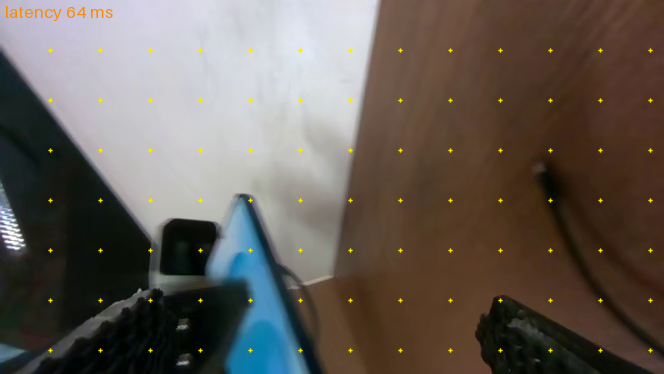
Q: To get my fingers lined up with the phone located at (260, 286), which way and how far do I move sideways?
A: Left 37 mm.
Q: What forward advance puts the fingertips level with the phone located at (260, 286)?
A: 69 mm.
